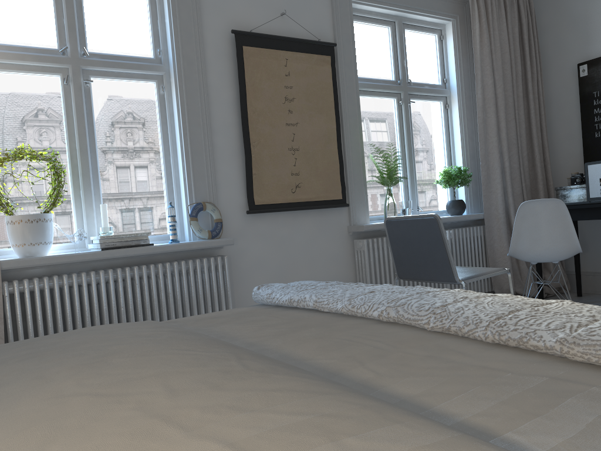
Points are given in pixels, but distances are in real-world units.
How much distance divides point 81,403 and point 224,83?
9.17 feet

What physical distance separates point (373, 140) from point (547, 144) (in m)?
1.67

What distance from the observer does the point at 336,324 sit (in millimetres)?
1250

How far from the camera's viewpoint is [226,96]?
10.5 feet

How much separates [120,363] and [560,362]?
2.33ft

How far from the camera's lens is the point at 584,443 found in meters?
0.58

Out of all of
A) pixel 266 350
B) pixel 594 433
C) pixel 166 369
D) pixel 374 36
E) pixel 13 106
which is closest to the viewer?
pixel 594 433

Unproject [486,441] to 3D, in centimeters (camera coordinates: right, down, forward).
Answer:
(20, 22, 56)

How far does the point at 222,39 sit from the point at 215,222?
1.14 meters

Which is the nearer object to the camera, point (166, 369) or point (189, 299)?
point (166, 369)

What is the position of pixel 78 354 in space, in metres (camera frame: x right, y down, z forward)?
(-0.39, 0.21, 0.91)

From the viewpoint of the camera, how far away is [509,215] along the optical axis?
4.21 metres

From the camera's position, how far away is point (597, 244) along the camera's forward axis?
4327mm

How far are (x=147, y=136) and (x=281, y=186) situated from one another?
88cm

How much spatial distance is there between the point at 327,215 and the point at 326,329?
2.42 meters

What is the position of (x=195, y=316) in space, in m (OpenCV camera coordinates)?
(-0.34, 0.26, 1.67)

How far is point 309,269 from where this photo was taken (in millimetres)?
3506

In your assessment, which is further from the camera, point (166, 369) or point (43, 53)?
point (43, 53)

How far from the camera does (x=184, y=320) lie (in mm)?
1593

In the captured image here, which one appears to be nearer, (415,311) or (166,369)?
(166,369)

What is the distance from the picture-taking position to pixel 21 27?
108 inches

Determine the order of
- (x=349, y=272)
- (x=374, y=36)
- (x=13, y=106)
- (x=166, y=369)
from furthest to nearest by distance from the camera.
(x=374, y=36) > (x=349, y=272) > (x=13, y=106) > (x=166, y=369)

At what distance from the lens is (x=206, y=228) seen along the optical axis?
3.10 metres
